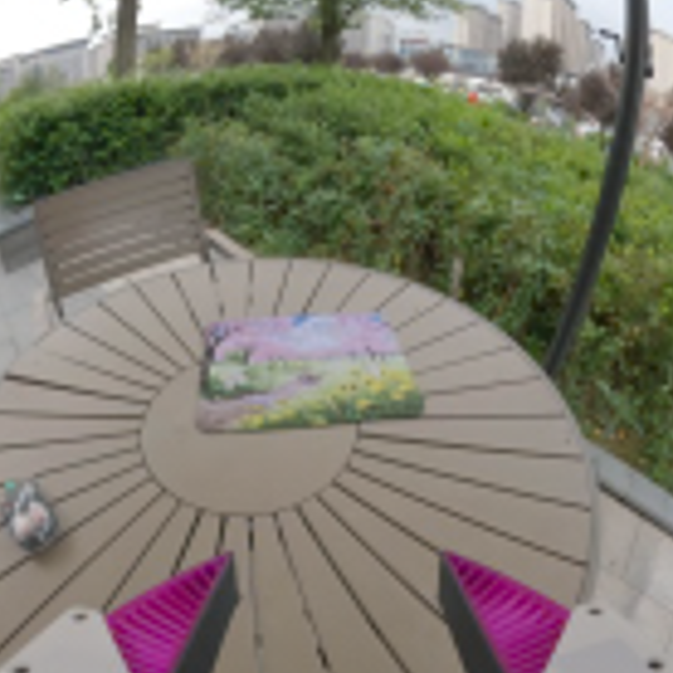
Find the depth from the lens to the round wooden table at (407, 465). approximately 43.1 centimeters
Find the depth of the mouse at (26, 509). approximately 32.4 centimeters
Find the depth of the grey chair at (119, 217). approximately 106.9 centimeters
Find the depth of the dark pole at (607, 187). approximately 73.7 centimeters
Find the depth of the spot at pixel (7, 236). approximately 237.7 centimeters
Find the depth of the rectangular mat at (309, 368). approximately 54.4 centimeters
